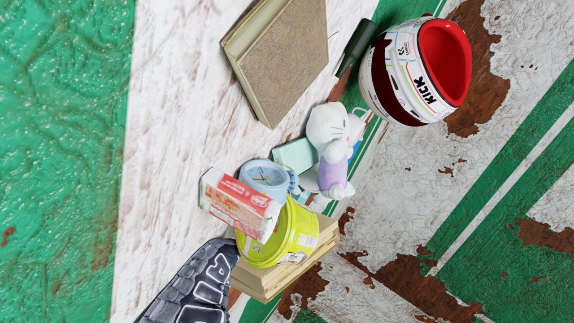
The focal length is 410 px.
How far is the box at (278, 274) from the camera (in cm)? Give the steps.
Opposite edges: (239, 291), (331, 218)
True size: about 26.0 cm
Apparent size = sqrt((331 - 239)^2 + (291 - 218)^2) = 117 px
Distance from the camera = focal length * true size / apparent size = 410 * 26.0 / 117 = 91.1 cm
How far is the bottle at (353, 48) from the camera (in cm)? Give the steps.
Opposite edges: (370, 20), (338, 77)
True size: about 13.0 cm
Apparent size = sqrt((370 - 338)^2 + (77 - 20)^2) = 65 px
Distance from the camera = focal length * true size / apparent size = 410 * 13.0 / 65 = 82.0 cm
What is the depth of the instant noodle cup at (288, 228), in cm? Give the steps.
Opposite edges: (246, 261), (315, 213)
True size: about 15.4 cm
Apparent size = sqrt((315 - 246)^2 + (261 - 213)^2) = 84 px
Distance from the camera = focal length * true size / apparent size = 410 * 15.4 / 84 = 75.2 cm
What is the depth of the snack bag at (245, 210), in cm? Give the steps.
Opposite edges: (199, 181), (275, 225)
True size: about 12.4 cm
Apparent size = sqrt((275 - 199)^2 + (225 - 181)^2) = 88 px
Distance from the camera = focal length * true size / apparent size = 410 * 12.4 / 88 = 57.8 cm
